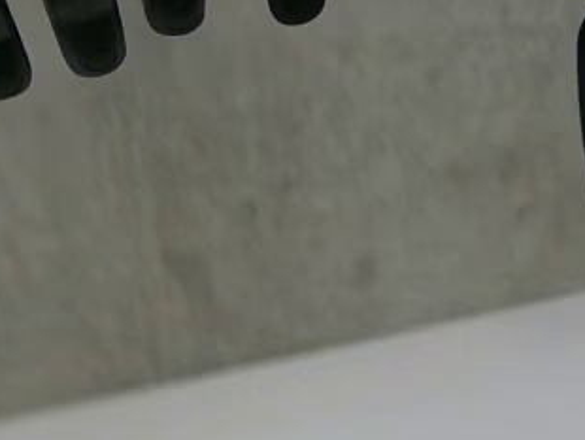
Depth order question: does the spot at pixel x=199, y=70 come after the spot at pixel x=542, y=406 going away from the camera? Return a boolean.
true
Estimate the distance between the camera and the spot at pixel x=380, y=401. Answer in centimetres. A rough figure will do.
56 cm
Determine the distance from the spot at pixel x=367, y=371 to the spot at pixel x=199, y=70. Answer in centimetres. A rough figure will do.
30 cm
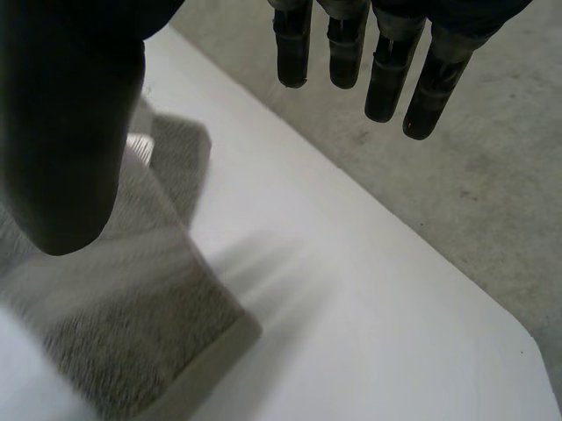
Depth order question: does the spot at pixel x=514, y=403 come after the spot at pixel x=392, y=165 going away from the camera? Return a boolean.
false
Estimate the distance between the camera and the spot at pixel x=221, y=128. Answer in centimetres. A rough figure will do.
50 cm
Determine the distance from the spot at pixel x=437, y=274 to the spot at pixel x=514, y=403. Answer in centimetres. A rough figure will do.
19 cm
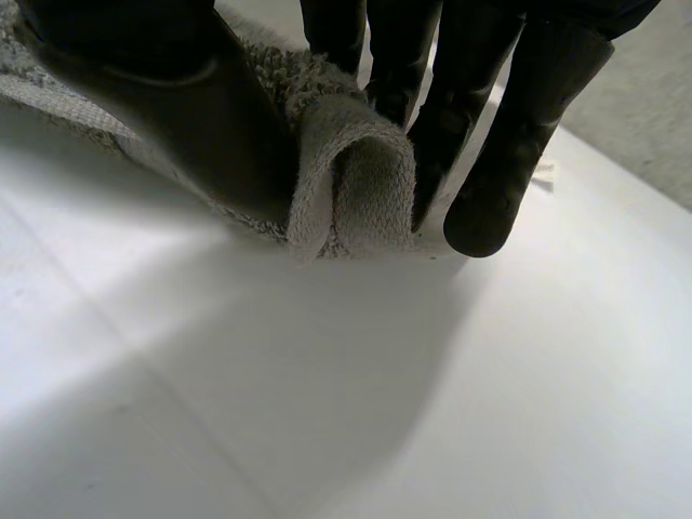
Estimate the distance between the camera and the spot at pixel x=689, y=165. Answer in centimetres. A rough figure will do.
45 cm
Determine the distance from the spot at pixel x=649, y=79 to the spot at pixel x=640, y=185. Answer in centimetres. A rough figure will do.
11 cm
